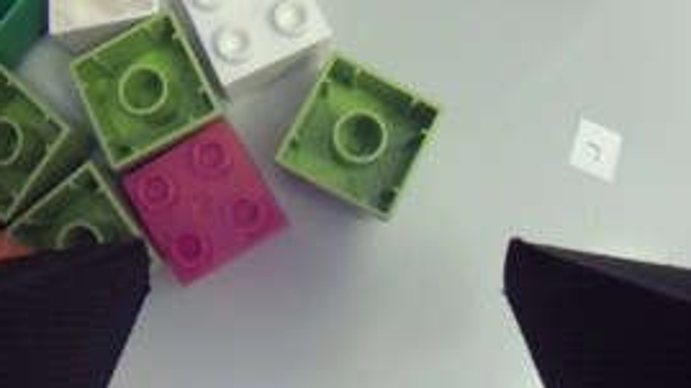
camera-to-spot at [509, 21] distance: 0.169 m
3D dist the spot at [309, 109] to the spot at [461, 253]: 0.061 m
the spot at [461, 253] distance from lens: 0.164 m
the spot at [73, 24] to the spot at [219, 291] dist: 0.083 m
